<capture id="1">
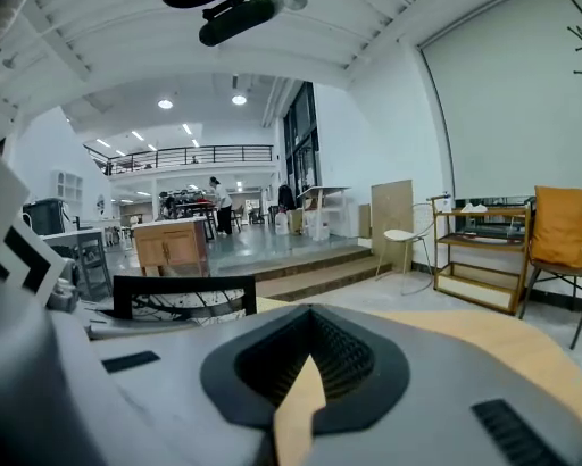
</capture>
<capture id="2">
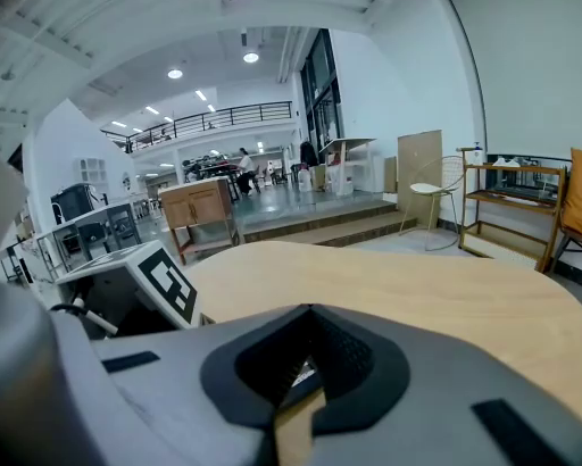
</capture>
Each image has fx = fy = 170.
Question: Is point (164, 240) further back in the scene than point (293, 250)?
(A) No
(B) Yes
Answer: B

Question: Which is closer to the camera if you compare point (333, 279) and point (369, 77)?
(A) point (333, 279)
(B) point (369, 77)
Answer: A

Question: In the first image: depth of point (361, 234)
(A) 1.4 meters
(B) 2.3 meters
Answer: B

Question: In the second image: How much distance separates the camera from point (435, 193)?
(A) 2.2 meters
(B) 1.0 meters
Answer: B

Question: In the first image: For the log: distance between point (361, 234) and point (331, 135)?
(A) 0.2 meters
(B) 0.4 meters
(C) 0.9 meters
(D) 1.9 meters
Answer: D

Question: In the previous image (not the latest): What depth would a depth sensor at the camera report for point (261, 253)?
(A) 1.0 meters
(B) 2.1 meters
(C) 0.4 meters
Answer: B

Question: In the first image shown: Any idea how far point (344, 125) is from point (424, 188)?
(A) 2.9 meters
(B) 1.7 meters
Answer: B

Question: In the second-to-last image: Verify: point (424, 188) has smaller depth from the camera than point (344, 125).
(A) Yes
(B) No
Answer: A

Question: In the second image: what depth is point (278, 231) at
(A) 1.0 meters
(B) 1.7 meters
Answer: B

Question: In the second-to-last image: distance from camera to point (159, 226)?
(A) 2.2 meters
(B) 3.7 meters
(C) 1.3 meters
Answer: C

